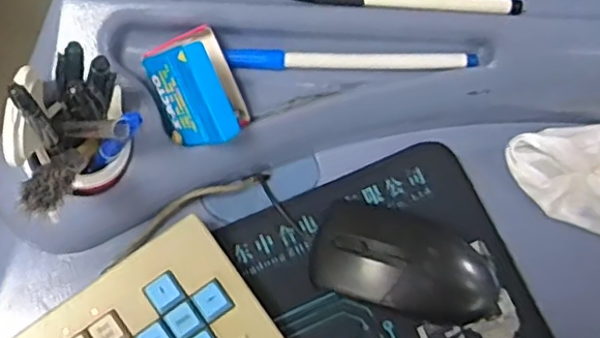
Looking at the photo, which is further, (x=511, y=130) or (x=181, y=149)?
(x=511, y=130)

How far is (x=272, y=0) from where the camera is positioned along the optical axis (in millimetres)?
383

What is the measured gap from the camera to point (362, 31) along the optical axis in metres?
0.392

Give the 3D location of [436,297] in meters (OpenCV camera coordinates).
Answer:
(0.076, 0.074, 0.389)

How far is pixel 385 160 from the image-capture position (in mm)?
434

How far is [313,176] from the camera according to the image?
426 mm

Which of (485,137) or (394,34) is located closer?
(394,34)

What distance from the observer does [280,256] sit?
1.335 feet

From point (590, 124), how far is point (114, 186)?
304 millimetres

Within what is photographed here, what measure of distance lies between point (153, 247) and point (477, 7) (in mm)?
228

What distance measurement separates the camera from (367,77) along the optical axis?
1.337 ft

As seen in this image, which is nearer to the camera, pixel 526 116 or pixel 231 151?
pixel 231 151

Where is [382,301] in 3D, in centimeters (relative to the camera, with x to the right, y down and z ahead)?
(4.6, 7.6, 38.3)

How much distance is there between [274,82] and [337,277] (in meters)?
0.121

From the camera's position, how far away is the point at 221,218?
0.412 metres

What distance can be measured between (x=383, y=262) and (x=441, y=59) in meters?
0.123

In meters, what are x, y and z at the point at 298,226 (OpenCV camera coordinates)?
(-0.002, 0.036, 0.412)

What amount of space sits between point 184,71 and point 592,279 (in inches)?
11.27

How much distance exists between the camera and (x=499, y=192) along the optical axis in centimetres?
44.0

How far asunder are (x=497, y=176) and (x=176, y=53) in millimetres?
223

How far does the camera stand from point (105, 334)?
0.348m
